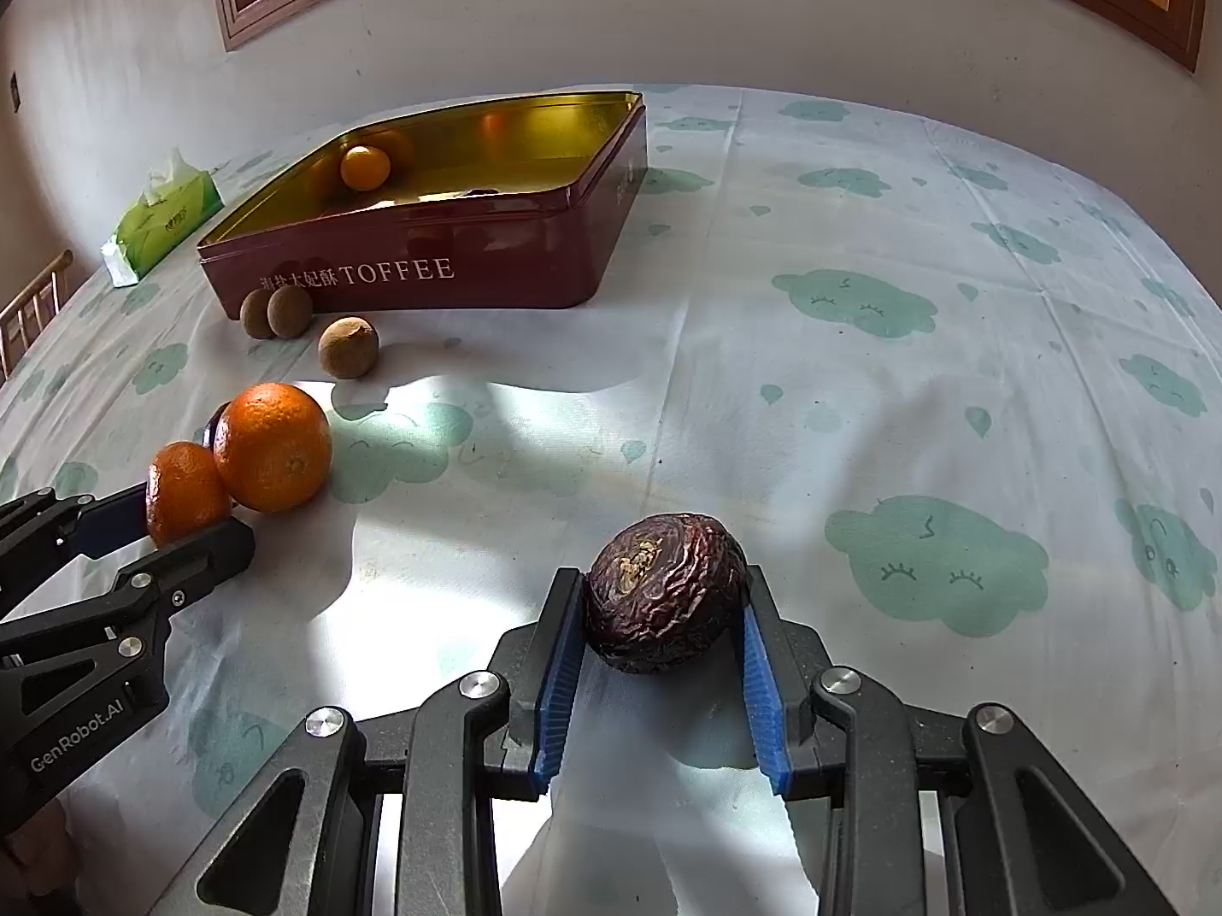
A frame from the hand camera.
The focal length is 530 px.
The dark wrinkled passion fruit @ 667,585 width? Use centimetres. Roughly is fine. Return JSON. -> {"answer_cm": 4}
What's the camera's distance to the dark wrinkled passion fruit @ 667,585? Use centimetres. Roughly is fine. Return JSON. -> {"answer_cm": 10}
